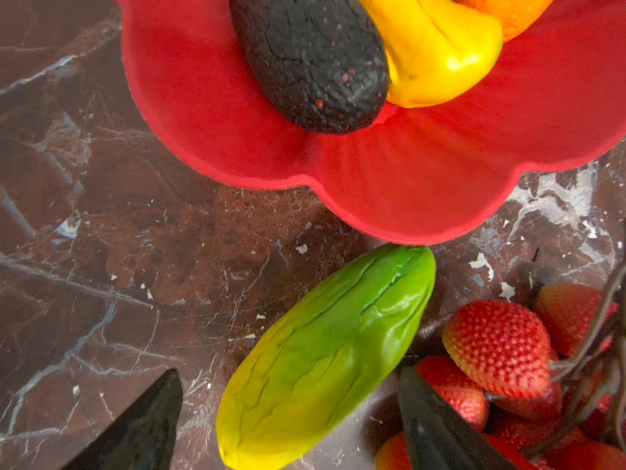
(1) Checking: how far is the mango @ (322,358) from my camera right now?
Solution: ~106mm
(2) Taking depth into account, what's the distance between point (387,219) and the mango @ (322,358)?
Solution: ~58mm
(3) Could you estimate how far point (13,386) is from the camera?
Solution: ~123mm
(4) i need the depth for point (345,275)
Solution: ~121mm
